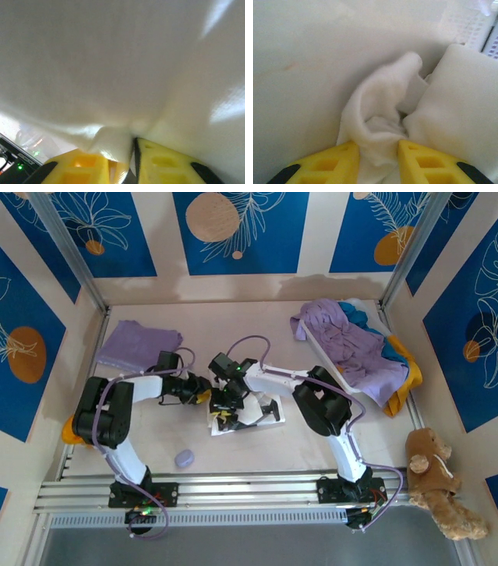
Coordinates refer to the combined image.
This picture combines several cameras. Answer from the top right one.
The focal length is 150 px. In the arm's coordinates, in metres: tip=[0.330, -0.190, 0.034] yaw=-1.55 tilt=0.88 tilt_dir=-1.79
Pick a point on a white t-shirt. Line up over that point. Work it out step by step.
White t-shirt: at (379, 111)
Where the gripper would land: (378, 147)
Offset right in the picture ≈ 0.008 m
Offset up in the picture ≈ 0.022 m
Picture right, in the arm's axes = (cos(yaw), sin(yaw)) = (cos(-1.55), sin(-1.55)) = (0.021, -1.000)
Picture up, in the arm's axes = (-sin(yaw), cos(yaw)) = (1.000, 0.021)
Move = offset right * picture right + offset up * picture up = 0.008 * (0.021, -1.000) + 0.022 * (1.000, 0.021) = (0.022, -0.008) m
Target = tip + move = (0.330, -0.190) + (0.022, -0.008) = (0.352, -0.198) m
Length of the move = sqrt(0.022^2 + (-0.008)^2) = 0.023 m
Lined up before moving (within 0.02 m)? 0.023 >= 0.02, so no
